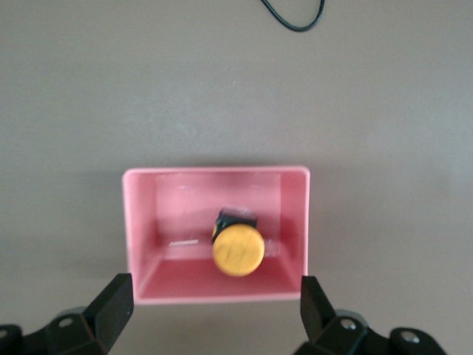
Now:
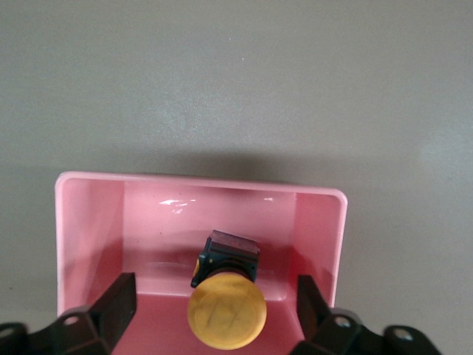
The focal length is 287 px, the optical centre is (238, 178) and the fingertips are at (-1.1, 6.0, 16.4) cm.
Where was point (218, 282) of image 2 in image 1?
[232, 229]
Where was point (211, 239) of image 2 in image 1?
[222, 210]
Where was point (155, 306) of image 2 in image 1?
[185, 266]
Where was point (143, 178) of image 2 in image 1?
[175, 170]
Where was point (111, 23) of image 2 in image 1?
[138, 64]
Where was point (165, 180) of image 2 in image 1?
[188, 170]
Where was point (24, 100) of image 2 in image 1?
[80, 124]
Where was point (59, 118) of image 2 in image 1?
[105, 135]
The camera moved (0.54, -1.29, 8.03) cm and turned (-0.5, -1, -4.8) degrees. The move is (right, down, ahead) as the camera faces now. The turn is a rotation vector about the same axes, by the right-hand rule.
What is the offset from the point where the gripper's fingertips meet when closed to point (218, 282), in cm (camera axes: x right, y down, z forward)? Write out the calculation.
Match in image 1: (232, 229)
Lens distortion: small
Without the rotation = (232, 229) rotated by (0.5, 1, 4.8) degrees = (233, 226)
Parallax in y = 226 - 282 = -56 px
Pixels from centre = 226 - 178 = 48 px
Depth = (focal length × move down - pixels from centre × move ahead) / parallax = (287 × (-1.29) - 48 × 8.03) / (-56) = (-370.23 - 385.44) / (-56) = -755.67 / (-56) = 13.5 cm
Right of the camera = (x - centre x) × depth / focal length = (218 - 238) × 13.5 / 287 = -0.9 cm
Down from the camera = (y - centre y) × depth / focal length = (282 - 178) × 13.5 / 287 = 4.9 cm
Offset = (right, down, depth) - fingertips = (-0.9, 4.9, 13.5) - (-1.1, 6.0, 16.4) = (0.2, -1.1, -2.9) cm
Would closing now pinch that exact spot? maybe
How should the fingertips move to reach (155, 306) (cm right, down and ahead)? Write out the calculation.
Match in image 1: (185, 266)
Lens distortion: small
Without the rotation = (185, 266) rotated by (0.5, 1, 4.8) degrees = (183, 258)
Parallax in y = 258 - 306 = -48 px
Pixels from centre = 258 - 178 = 80 px
Depth = (focal length × move down - pixels from centre × move ahead) / parallax = (287 × (-1.29) - 80 × 8.03) / (-48) = (-370.23 - 642.4) / (-48) = -1012.63 / (-48) = 21.1 cm
Right of the camera = (x - centre x) × depth / focal length = (155 - 238) × 21.1 / 287 = -6.1 cm
Down from the camera = (y - centre y) × depth / focal length = (306 - 178) × 21.1 / 287 = 9.4 cm
Offset = (right, down, depth) - fingertips = (-6.1, 9.4, 21.1) - (-1.1, 6.0, 16.4) = (-5.0, 3.4, 4.7) cm
Would closing now pinch that exact spot? no
